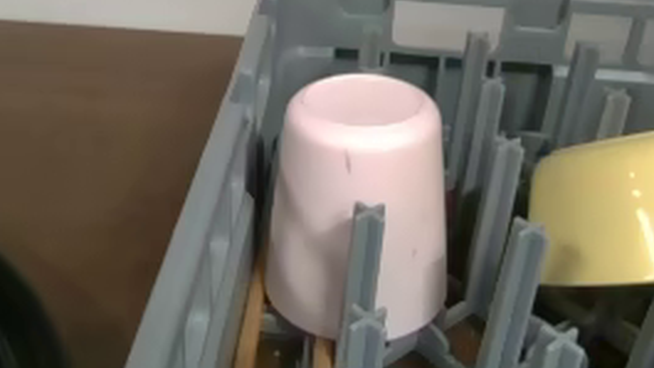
the spot at (265,40)/the spot at (356,50) farther from lens: The spot at (356,50)
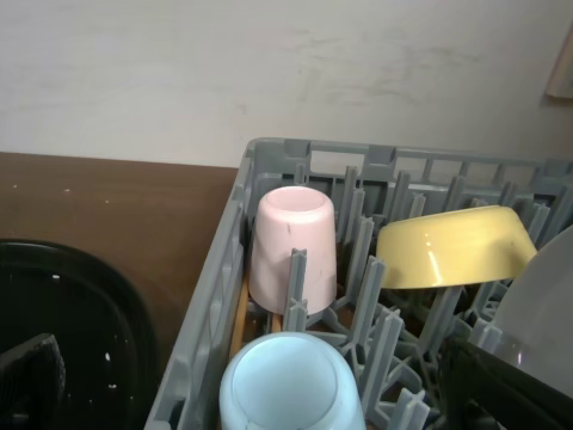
the spot at (112,253)/the spot at (127,155) farther from lens: The spot at (127,155)
